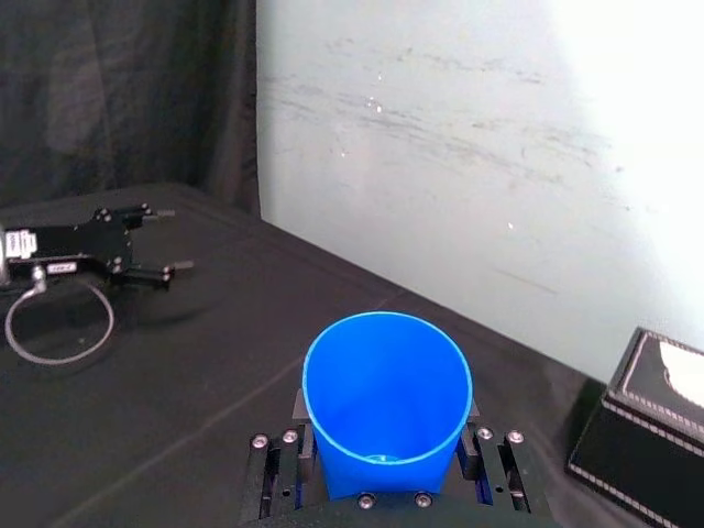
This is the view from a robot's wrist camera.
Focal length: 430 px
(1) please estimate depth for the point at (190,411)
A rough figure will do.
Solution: Its depth is about 382 mm.
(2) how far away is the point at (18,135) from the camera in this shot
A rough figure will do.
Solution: I'd estimate 679 mm.
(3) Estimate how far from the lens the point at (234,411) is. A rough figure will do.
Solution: That's 387 mm.
